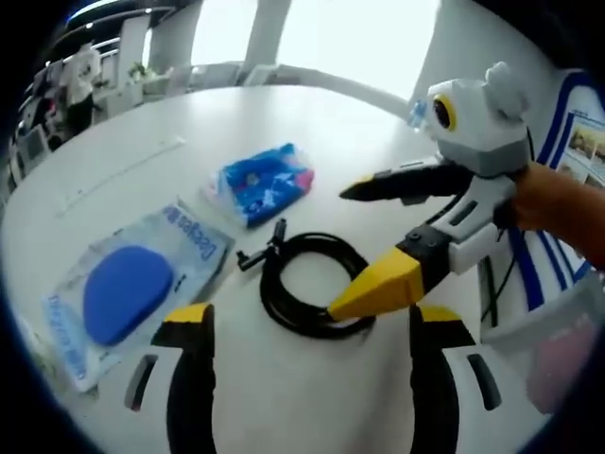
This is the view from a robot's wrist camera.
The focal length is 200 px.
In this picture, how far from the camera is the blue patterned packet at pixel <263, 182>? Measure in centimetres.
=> 23 cm.
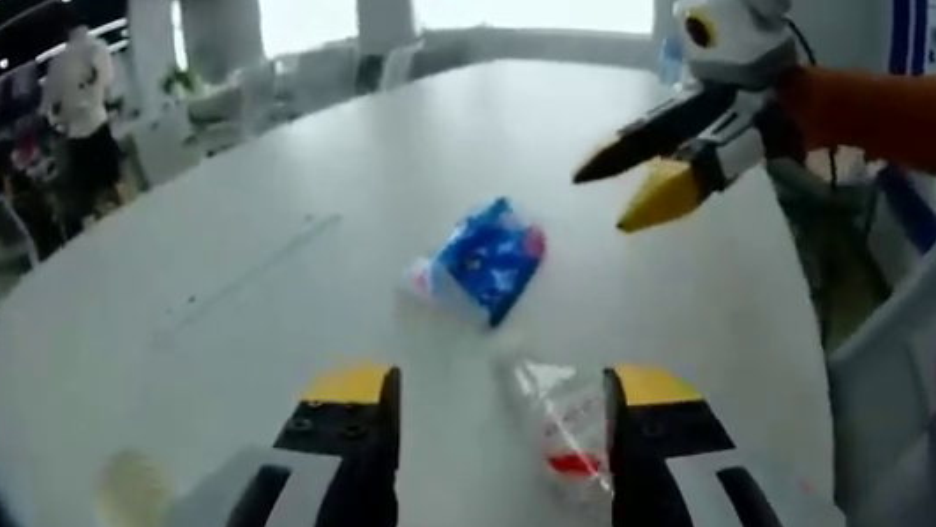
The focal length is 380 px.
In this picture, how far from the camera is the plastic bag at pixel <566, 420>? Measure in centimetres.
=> 16 cm.
